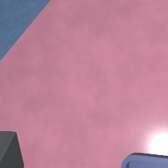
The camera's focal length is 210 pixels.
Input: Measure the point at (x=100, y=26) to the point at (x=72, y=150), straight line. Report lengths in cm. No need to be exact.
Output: roughly 26 cm
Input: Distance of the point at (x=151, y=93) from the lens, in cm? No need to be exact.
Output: roughly 37 cm
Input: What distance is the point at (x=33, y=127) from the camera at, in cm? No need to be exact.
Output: roughly 45 cm
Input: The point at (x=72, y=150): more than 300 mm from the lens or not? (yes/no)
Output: yes
